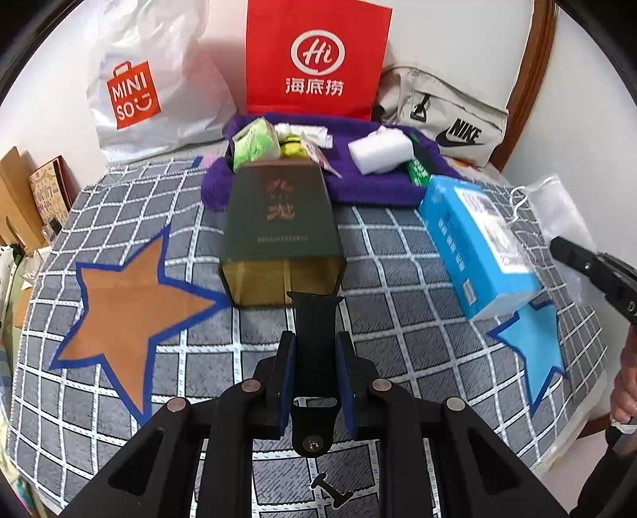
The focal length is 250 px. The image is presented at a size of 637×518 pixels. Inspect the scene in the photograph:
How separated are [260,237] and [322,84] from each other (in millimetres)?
340

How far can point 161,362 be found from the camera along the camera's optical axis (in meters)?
0.148

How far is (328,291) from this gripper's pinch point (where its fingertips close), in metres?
0.055

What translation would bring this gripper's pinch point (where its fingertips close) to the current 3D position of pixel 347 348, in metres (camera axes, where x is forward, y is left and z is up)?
(-0.026, -0.015, 0.003)

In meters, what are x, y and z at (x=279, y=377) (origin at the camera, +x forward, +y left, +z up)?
(0.085, 0.013, -0.037)

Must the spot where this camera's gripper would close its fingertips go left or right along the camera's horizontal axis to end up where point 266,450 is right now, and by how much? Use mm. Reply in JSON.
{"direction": "left", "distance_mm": 31}

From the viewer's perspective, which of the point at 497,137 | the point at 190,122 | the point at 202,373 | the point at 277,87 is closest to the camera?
the point at 202,373

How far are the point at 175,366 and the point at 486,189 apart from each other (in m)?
0.553

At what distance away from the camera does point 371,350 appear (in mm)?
178

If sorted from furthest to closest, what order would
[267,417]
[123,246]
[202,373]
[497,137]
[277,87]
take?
1. [497,137]
2. [277,87]
3. [123,246]
4. [202,373]
5. [267,417]

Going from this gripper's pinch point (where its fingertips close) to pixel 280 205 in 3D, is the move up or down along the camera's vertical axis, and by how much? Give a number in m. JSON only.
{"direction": "up", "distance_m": 0.085}

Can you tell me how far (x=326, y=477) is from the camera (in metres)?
0.120

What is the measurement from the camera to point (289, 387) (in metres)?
0.085

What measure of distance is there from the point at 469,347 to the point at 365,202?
7.30 inches

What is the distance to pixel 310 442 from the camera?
10.2 cm

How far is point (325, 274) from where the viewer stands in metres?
0.160

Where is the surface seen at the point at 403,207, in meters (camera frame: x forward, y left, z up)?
(0.288, -0.113, 0.089)

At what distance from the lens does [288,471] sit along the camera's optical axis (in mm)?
120

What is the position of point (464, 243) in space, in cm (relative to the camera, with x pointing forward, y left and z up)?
(20.0, -14.2, 3.2)

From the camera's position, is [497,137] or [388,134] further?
[497,137]

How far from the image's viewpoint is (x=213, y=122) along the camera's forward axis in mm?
305

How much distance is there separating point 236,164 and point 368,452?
29.8 centimetres

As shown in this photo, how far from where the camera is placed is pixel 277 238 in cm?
14.7

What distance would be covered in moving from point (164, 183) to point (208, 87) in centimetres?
16.2

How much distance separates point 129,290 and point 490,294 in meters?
0.315

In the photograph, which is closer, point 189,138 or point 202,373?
point 202,373

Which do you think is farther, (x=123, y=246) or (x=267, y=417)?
(x=123, y=246)
